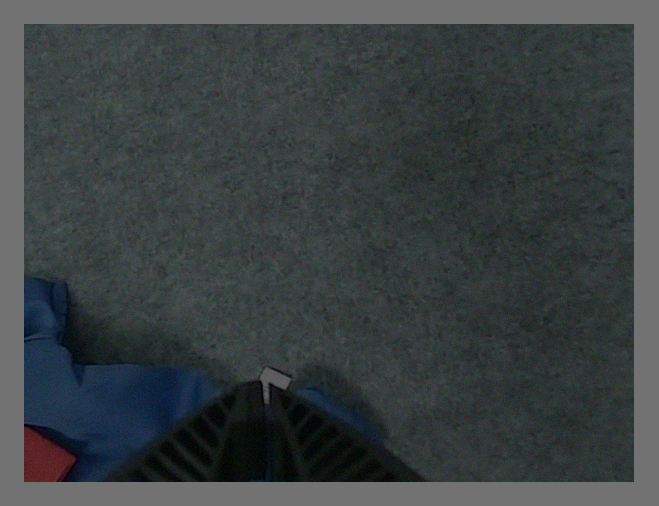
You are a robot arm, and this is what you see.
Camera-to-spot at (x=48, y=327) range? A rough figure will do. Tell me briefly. It's 0.28 meters away.
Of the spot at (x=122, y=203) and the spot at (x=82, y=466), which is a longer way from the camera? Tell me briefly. That would be the spot at (x=122, y=203).
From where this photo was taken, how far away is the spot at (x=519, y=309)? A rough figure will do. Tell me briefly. Somewhere near 0.28 meters.
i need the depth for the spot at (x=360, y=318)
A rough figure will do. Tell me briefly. Around 0.29 meters.
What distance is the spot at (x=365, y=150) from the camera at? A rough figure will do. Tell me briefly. That's 0.30 meters.
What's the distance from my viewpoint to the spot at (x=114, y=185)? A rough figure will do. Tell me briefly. Roughly 0.31 meters.
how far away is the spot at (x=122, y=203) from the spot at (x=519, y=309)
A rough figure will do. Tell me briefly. 0.19 meters or so.
